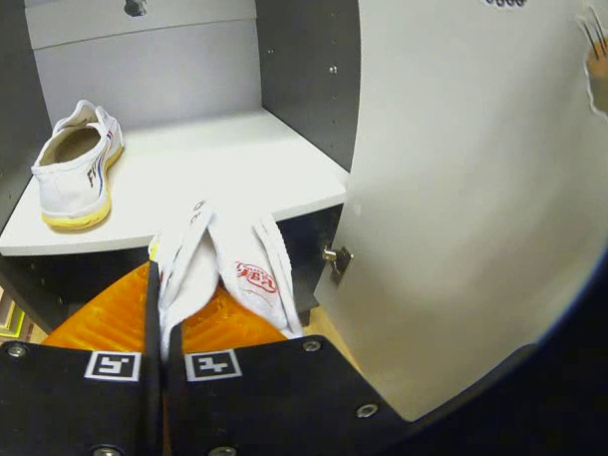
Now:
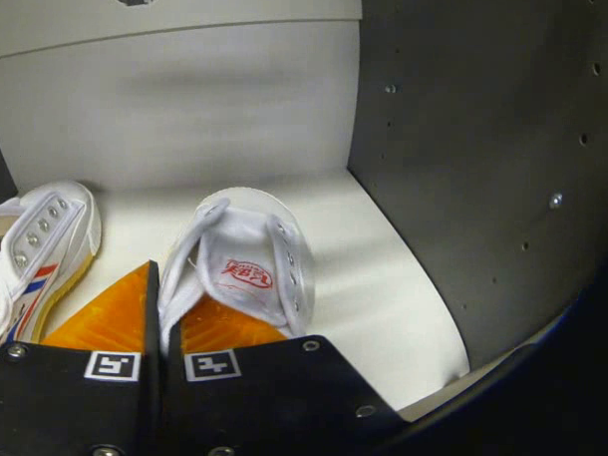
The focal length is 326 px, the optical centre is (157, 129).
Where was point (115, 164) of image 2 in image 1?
[124, 107]
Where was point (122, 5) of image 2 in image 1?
[129, 16]
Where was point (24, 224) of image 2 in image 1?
[98, 114]
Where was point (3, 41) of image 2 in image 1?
[57, 36]
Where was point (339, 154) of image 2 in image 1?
[256, 96]
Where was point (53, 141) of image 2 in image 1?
[85, 96]
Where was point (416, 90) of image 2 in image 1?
[283, 48]
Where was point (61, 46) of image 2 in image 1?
[94, 38]
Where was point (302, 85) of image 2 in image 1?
[227, 56]
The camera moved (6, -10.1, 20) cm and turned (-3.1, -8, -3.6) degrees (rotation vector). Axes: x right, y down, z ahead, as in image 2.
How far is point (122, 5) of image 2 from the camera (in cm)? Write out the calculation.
Match in image 1: (129, 16)
Lens distortion: too large to triangulate
Depth ≈ 23.1 cm
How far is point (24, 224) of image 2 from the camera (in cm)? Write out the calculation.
Match in image 1: (98, 114)
Lens distortion: too large to triangulate
Depth ≈ 16.3 cm
